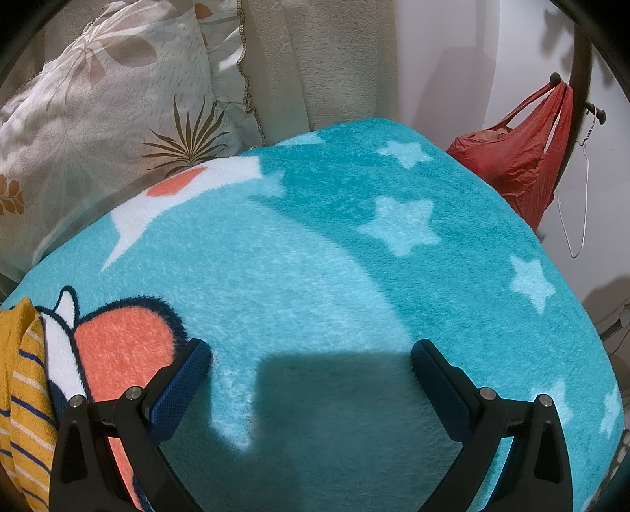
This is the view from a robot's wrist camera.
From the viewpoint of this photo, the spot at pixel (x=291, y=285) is 13.8 centimeters away.
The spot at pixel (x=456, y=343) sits 11.6 centimeters from the camera.
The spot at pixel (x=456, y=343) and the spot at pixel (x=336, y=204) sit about 12.7 centimeters from each other.
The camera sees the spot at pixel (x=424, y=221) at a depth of 16.8 centimeters.
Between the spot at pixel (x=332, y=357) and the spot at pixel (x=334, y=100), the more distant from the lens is the spot at pixel (x=334, y=100).
